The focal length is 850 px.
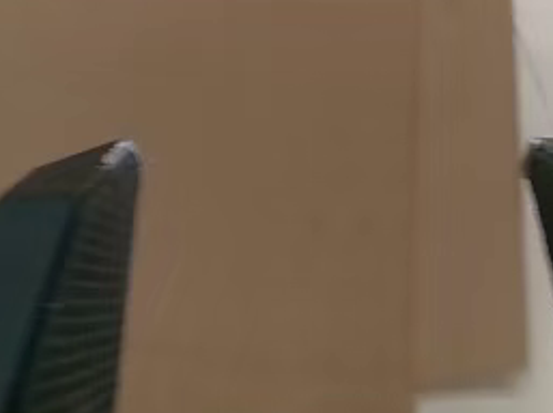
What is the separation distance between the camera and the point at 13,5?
0.995 feet

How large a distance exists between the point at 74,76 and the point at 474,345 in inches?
6.52

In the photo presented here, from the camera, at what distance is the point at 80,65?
30.1cm

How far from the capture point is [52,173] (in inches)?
3.40

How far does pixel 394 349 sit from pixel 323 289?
0.029 metres

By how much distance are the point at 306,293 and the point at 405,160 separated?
7.0cm

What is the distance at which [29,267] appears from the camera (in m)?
0.069

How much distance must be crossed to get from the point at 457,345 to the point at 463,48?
0.131m

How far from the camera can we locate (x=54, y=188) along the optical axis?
0.080 m

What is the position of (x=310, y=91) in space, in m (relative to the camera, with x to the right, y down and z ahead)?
(0.013, -0.044, 0.322)

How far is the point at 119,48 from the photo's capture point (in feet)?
1.011

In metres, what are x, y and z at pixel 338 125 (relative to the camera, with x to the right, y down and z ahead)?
(0.023, -0.031, 0.318)

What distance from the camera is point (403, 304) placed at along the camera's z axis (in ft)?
0.946

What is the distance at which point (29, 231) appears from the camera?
0.073 meters

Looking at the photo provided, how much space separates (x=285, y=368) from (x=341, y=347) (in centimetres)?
2.0

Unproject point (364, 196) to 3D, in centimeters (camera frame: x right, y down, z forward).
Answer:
(3.1, -0.4, 30.7)

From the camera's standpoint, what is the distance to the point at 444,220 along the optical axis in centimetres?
30.9
